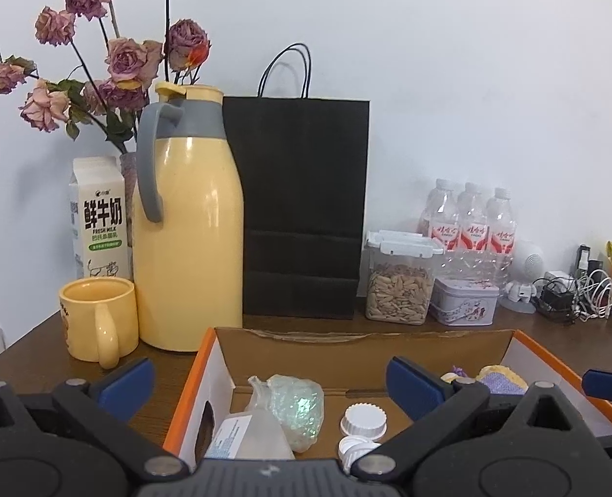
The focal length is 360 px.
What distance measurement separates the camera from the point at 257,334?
325 millimetres

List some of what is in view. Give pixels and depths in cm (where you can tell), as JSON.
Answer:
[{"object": "clear plastic bag", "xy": [249, 432]}, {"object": "milk carton", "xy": [98, 222], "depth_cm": 45.0}, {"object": "yellow mug", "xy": [101, 320], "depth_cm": 32.0}, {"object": "yellow thermos jug", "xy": [188, 237], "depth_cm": 38.1}, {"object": "tin", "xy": [464, 303], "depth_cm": 53.9}, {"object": "seed jar", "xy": [401, 286], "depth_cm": 53.0}]

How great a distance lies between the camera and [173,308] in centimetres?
39.2

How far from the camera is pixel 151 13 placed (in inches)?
21.46

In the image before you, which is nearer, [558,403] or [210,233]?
[558,403]

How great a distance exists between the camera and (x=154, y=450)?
5.9cm

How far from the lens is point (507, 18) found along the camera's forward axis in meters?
0.569

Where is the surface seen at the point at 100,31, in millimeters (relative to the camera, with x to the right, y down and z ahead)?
(-392, -441, 544)

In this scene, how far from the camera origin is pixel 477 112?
612 mm

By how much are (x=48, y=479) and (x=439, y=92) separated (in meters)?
0.715

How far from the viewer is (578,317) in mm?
599

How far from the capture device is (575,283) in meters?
0.624

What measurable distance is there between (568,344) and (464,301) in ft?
0.694

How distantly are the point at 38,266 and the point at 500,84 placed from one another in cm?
103.3

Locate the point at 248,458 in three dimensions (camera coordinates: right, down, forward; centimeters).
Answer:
(-2.8, 11.1, 16.9)

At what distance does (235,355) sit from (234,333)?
23 mm

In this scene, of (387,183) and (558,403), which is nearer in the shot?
(558,403)

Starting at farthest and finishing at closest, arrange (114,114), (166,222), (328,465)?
(114,114), (166,222), (328,465)
